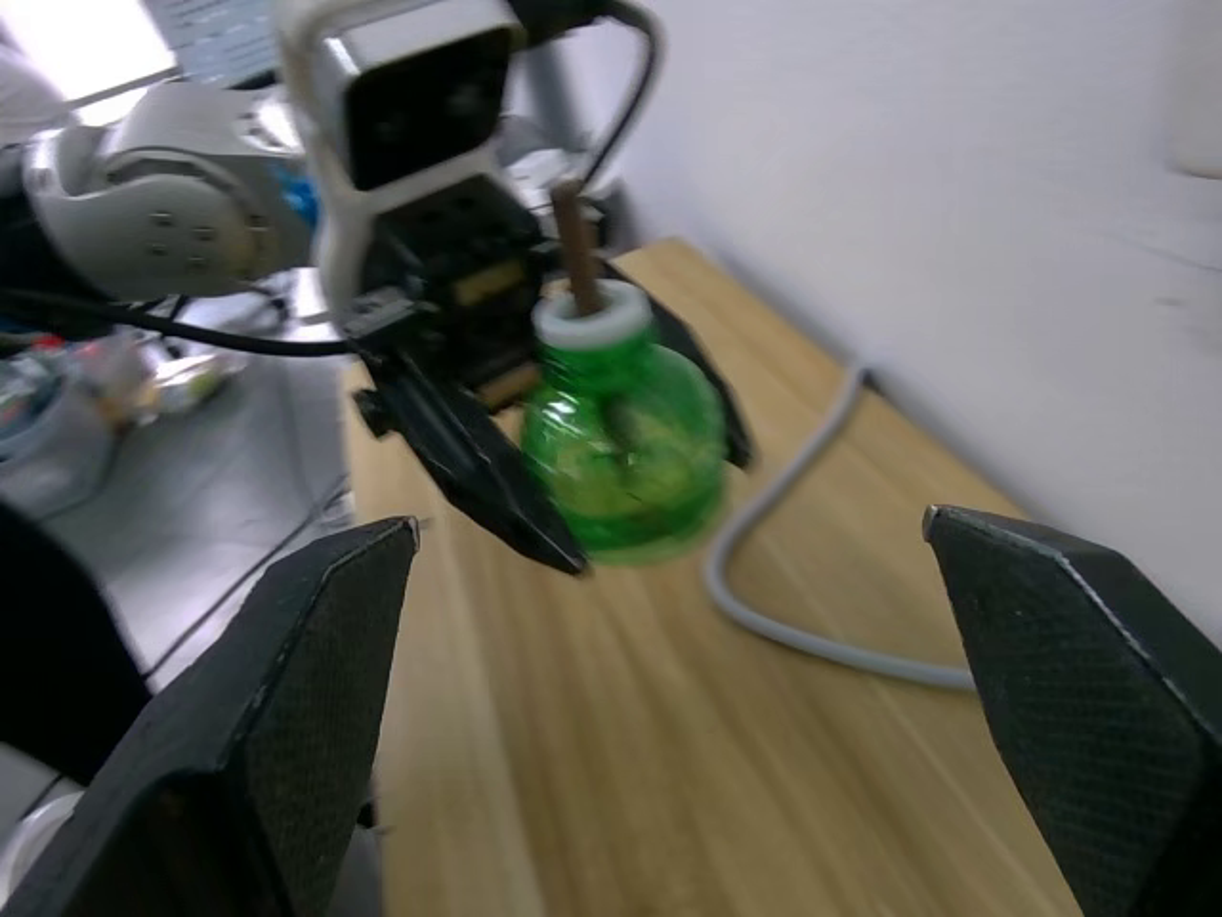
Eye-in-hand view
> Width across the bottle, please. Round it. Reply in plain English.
The estimated width of the bottle is 4 cm.
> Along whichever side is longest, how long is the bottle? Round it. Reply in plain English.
Judging from the image, the bottle is about 6 cm long.
